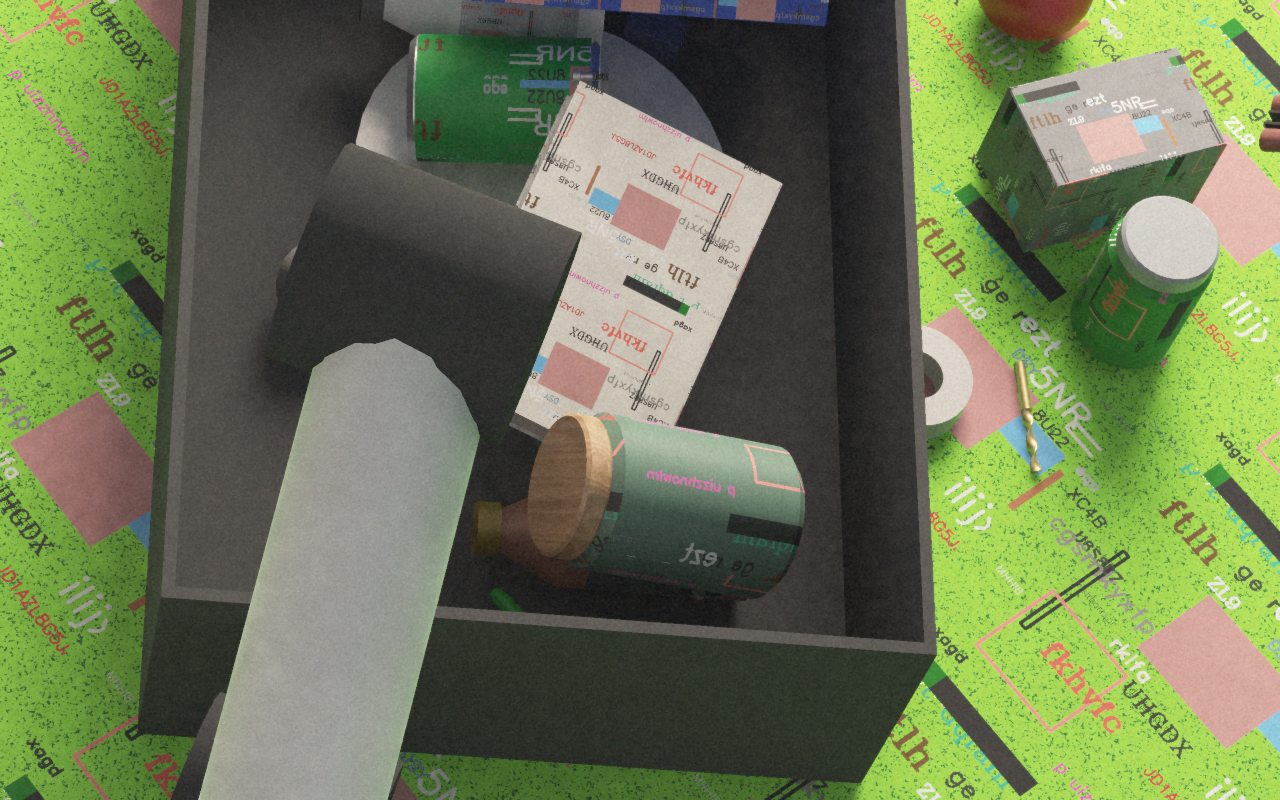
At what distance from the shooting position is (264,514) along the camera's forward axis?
2155 millimetres

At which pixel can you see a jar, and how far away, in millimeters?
(1145, 282), 2227 millimeters

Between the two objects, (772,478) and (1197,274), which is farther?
(1197,274)

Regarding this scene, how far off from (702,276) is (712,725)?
25.4 cm

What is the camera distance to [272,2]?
2.320 m

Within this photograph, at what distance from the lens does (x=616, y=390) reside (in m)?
2.128

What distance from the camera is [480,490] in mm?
2188

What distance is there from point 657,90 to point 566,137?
0.192 metres

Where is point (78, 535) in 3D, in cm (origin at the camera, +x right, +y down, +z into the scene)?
(-30.9, 7.5, 213.1)

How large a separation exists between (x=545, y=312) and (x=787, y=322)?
81.6 centimetres

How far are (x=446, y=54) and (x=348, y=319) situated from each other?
76.6cm

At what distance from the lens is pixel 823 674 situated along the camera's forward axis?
2021mm

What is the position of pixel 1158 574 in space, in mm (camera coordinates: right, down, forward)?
(301, 101, 2246)

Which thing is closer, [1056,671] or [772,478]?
[772,478]

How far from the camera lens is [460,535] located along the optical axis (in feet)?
7.124

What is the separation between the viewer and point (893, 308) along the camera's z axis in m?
2.136

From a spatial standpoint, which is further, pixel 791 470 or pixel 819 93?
pixel 819 93

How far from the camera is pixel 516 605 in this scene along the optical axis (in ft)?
7.045
